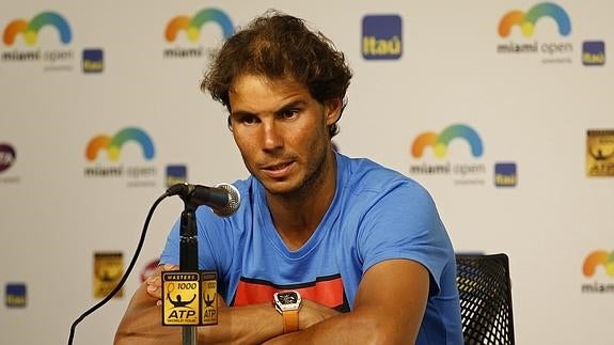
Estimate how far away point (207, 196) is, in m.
9.25
